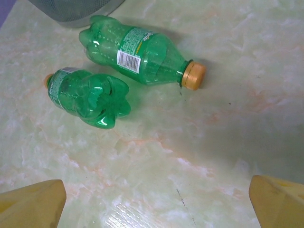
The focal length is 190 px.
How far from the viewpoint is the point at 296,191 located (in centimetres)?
7.1

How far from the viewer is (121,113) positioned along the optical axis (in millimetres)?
217

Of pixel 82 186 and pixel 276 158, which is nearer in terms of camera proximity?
pixel 276 158

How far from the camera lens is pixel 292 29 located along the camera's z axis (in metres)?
0.200

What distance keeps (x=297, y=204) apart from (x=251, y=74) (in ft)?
0.556

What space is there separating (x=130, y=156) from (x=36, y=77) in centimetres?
24.9

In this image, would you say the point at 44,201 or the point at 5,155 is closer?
the point at 44,201

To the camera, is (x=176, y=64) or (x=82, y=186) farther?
(x=82, y=186)

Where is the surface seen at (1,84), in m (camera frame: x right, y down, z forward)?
(-0.313, -0.061, 0.377)

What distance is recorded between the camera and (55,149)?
0.903 feet

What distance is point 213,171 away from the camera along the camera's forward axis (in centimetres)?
19.0

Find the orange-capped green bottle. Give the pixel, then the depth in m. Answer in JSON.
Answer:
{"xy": [143, 52], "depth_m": 0.194}

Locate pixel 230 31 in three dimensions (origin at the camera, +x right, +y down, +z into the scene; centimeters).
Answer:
(9.4, -10.1, 22.6)

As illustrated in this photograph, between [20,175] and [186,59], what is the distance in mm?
304

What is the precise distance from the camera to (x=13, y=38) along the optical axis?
0.411 metres

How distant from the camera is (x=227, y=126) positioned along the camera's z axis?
0.646 ft

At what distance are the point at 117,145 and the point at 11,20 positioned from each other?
44.2 centimetres

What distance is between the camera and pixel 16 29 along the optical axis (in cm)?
41.6
